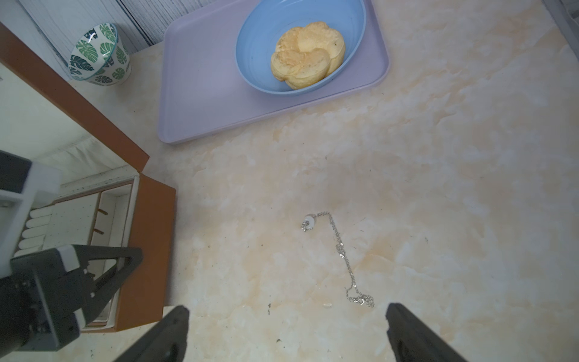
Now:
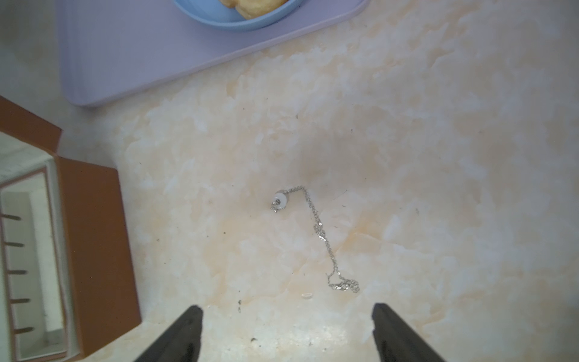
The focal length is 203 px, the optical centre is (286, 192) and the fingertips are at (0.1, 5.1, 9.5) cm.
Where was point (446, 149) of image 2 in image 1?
[451, 189]
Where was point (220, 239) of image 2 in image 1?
[258, 250]
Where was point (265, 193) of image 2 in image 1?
[297, 215]
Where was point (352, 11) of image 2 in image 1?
[372, 84]
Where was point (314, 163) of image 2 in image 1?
[339, 194]
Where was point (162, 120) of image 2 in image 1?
[223, 156]
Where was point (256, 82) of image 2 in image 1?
[296, 131]
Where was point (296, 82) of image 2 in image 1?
[327, 132]
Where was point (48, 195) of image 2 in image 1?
[129, 200]
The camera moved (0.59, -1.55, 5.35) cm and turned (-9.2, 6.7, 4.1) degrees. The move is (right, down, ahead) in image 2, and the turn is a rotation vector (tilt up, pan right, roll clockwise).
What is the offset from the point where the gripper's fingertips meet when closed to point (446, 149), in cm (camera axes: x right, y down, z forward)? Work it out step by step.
Same point in image 1: (451, 189)
Lens distortion: small
Without the rotation = (451, 189) rotated by (9.2, -6.7, -4.1) degrees = (416, 147)
Shift in x = 416 - 446 = -30 px
Pixels from centre = 416 - 286 = 130 px
Depth = (focal length · move right - pixels from centre · move ahead) / shift = (203 · 0.59 - 130 · 5.35) / (-30) = (119.77 - 695.5) / (-30) = -575.73 / (-30) = 19.2 cm
Right of the camera ≈ 15.2 cm
Down from the camera ≈ -3.9 cm
From the fingertips = (right, down, depth) - fingertips = (15.2, -3.9, 19.2) - (0.1, 5.1, 9.5) = (15.1, -9.0, 9.7) cm
Would the fingertips close on that exact spot? no
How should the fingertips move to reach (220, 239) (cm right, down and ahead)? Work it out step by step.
Same point in image 1: (258, 250)
Lens distortion: small, but non-square pixels can throw off triangulation
Depth by eye ≈ 21.6 cm
Right of the camera ≈ -7.0 cm
Down from the camera ≈ 4.7 cm
From the fingertips = (right, down, depth) - fingertips = (-7.0, 4.7, 21.6) - (0.1, 5.1, 9.5) = (-7.1, -0.4, 12.1) cm
Would the fingertips close on that exact spot? no
